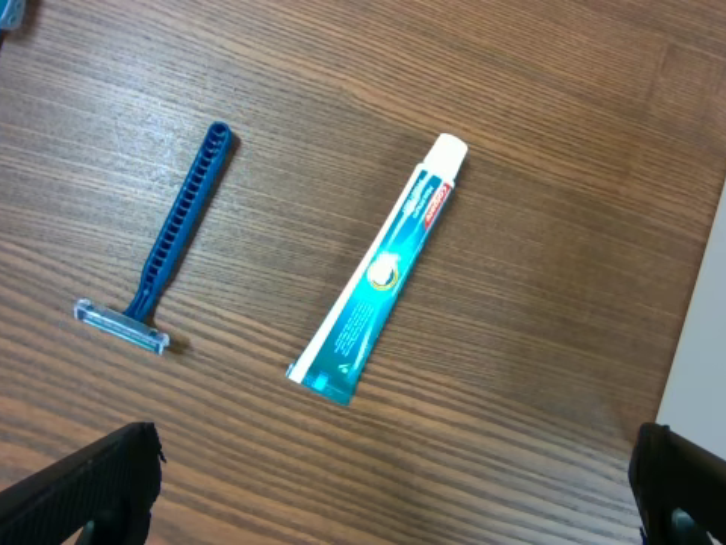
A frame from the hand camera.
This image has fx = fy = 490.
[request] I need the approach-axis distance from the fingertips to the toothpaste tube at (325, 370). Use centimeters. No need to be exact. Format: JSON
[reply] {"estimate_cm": 13}
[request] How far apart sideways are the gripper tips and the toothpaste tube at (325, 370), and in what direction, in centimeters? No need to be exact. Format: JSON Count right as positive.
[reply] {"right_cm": -4}
